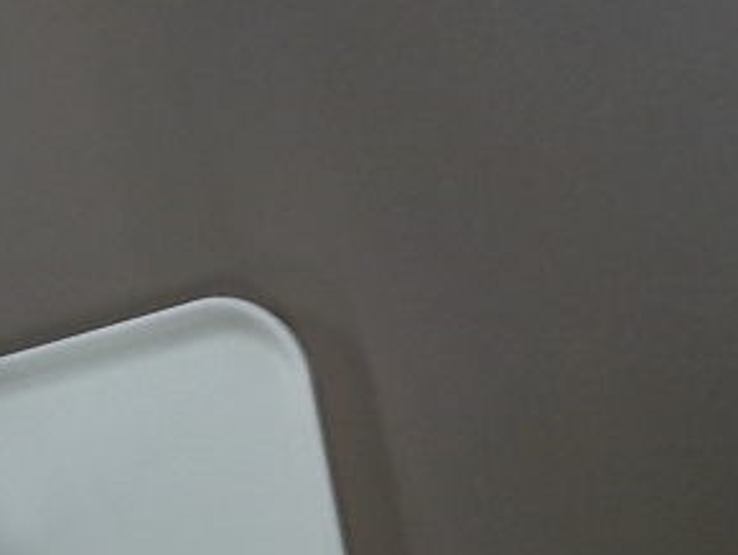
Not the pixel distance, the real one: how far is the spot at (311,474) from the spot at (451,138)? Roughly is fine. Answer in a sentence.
The spot at (311,474) and the spot at (451,138) sit about 122 millimetres from each other.

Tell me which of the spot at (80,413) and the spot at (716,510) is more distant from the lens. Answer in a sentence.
As for the spot at (80,413) and the spot at (716,510), the farther away is the spot at (80,413).

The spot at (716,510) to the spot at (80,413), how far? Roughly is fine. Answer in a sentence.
The Euclidean distance from the spot at (716,510) to the spot at (80,413) measures 225 millimetres.

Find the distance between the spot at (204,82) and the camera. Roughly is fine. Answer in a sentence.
Looking through the camera, the spot at (204,82) is about 423 millimetres away.

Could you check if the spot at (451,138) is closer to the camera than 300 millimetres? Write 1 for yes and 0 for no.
0

